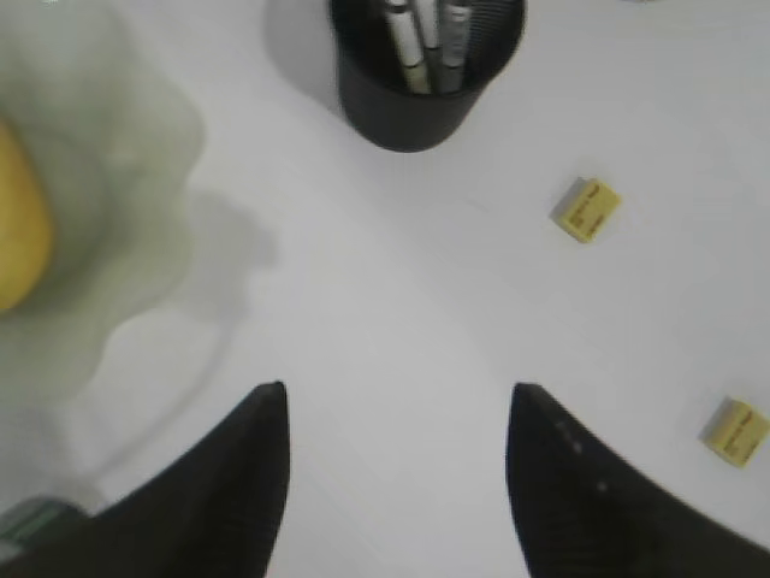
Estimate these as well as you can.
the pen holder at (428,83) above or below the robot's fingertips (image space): Above.
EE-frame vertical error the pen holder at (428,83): Up: 55 millimeters.
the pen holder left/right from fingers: Right: 18 millimeters.
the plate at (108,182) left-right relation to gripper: Left.
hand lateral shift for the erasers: Right: 110 millimeters.
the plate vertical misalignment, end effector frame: Up: 2 millimeters.
